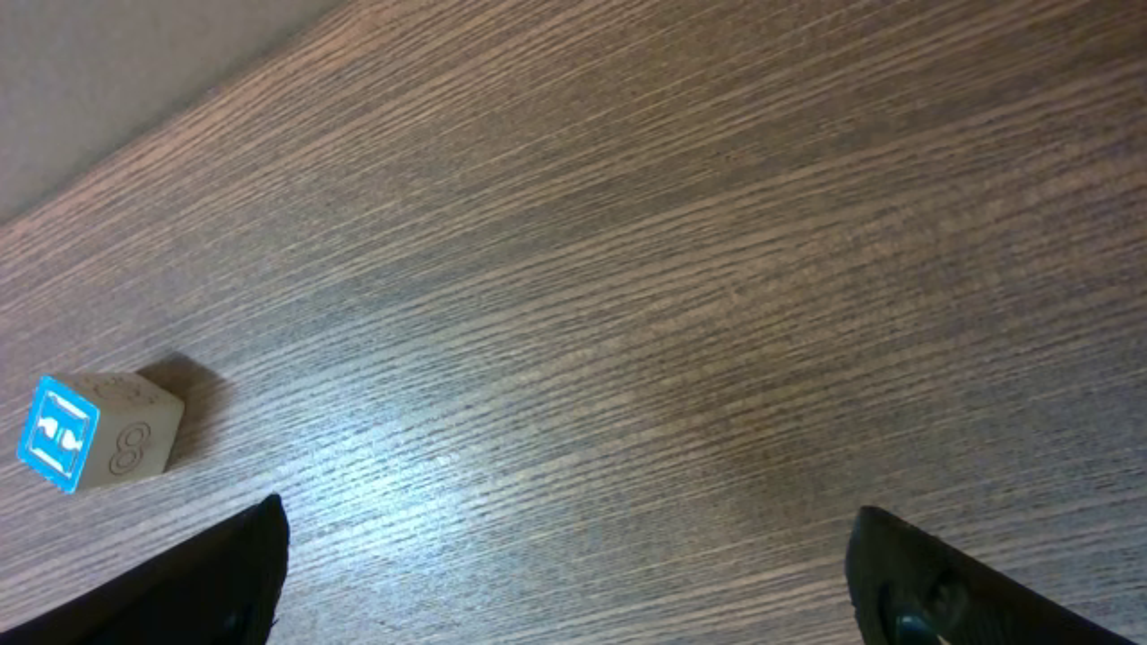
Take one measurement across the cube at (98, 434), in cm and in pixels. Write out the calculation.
Physical size: about 3.8 cm
Endpoints: (81, 487), (119, 373)
Size in pixels = sqrt((119 - 81)^2 + (487 - 373)^2) = 120 px
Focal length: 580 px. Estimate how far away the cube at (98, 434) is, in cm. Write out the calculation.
Depth = focal length * physical size / size in pixels = 580 * 3.8 / 120 = 18.4 cm
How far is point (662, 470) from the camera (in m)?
0.16
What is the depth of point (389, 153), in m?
0.19
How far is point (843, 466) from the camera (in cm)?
14.7
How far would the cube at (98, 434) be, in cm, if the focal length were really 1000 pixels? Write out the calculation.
Depth = focal length * physical size / size in pixels = 1000 * 3.8 / 120 = 31.7 cm
